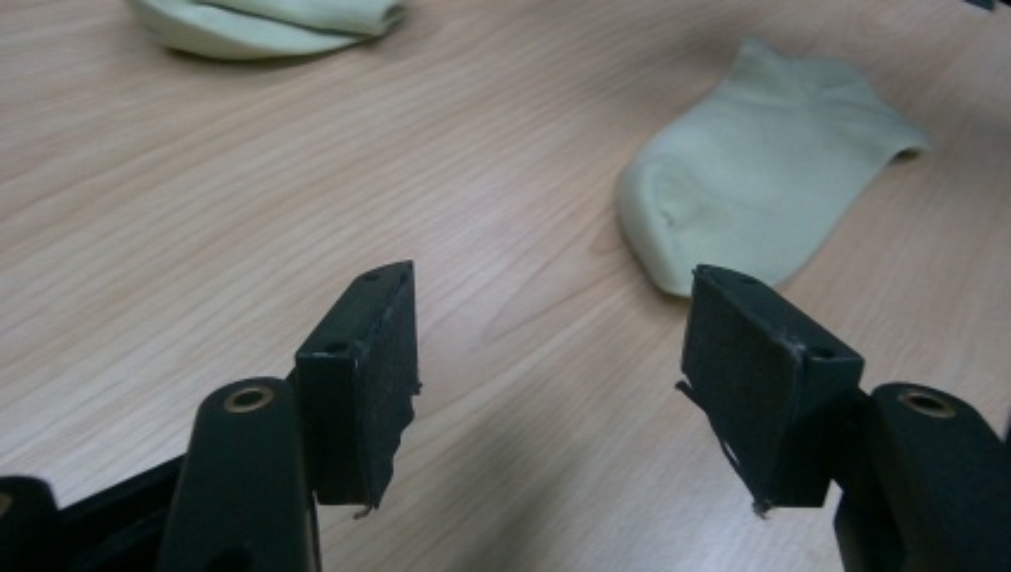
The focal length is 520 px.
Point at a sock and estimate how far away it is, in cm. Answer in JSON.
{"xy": [742, 184], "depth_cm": 19.8}
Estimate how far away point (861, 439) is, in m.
0.068
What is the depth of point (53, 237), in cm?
14.4
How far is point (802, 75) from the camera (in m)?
0.254
